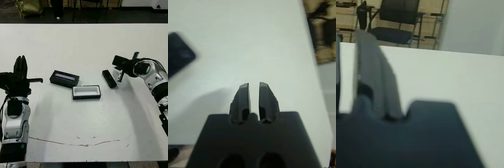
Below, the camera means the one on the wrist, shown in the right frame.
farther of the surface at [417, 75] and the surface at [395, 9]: surface at [395, 9]
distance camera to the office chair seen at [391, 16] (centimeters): 243
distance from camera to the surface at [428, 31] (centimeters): 269
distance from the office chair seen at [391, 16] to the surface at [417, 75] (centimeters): 210
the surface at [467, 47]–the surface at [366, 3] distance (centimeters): 120
